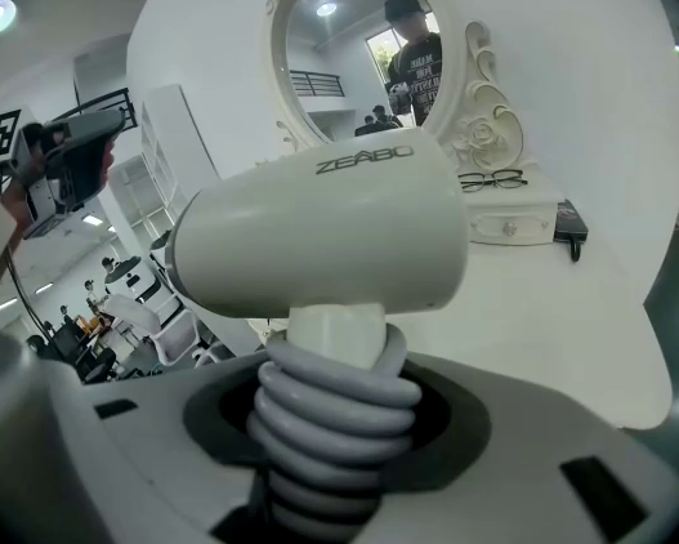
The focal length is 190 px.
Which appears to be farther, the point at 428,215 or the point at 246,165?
the point at 246,165

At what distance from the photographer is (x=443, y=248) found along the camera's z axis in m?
0.062

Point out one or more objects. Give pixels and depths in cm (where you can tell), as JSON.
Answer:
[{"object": "dryer", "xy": [322, 237], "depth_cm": 6.7}, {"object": "cord", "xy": [333, 392]}]

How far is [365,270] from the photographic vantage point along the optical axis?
6.9cm

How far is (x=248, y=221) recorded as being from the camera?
0.073 metres

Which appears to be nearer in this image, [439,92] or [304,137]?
[439,92]

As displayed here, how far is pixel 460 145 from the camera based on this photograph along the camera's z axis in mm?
318

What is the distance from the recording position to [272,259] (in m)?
0.073

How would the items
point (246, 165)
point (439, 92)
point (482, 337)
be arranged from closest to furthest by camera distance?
1. point (482, 337)
2. point (439, 92)
3. point (246, 165)

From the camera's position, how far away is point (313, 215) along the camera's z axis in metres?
0.067

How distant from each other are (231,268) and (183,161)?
132.5 centimetres

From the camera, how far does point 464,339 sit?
21.5 cm

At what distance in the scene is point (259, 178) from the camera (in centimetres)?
7.7

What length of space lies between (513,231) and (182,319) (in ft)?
4.998

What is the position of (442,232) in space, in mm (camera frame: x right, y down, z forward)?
(35, -13, 60)

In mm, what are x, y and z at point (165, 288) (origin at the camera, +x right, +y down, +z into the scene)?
(-2025, 228, 1814)

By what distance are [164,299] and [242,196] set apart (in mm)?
2608

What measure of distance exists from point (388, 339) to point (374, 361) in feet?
0.042
